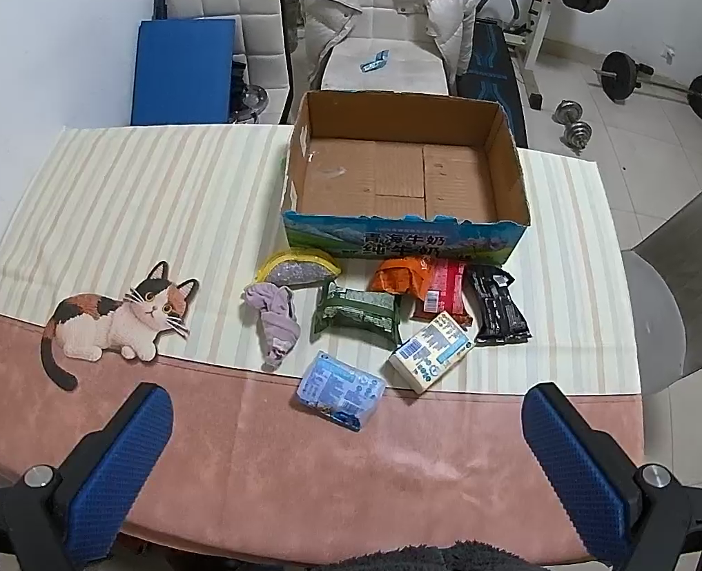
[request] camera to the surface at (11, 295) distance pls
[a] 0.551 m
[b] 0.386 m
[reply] [a] 0.551 m
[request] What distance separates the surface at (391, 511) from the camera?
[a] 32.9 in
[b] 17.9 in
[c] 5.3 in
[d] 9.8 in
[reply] [b] 17.9 in
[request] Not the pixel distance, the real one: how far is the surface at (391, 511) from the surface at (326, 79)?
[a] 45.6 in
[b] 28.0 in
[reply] [a] 45.6 in
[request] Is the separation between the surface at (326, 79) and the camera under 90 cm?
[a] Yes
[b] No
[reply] [b] No
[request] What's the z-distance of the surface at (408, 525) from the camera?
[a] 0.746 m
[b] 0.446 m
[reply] [b] 0.446 m
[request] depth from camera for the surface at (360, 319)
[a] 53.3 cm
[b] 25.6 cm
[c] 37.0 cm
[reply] [a] 53.3 cm
